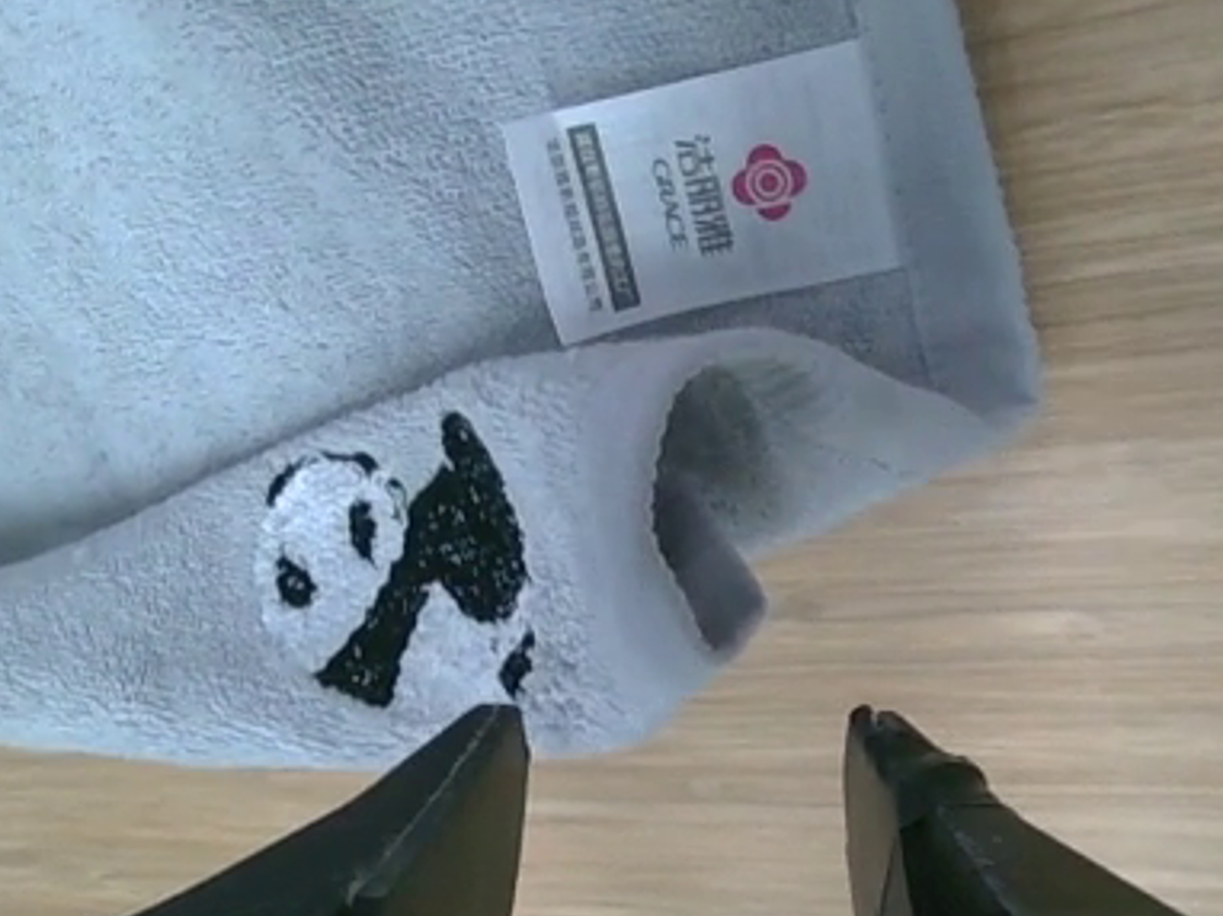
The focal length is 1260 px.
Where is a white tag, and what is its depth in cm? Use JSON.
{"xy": [721, 187], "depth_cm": 17.3}
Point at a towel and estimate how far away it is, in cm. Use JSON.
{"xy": [296, 299], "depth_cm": 20.5}
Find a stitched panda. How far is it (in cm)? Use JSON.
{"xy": [395, 594], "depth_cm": 20.0}
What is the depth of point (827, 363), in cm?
15.8
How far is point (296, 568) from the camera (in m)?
0.209
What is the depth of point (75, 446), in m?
0.240
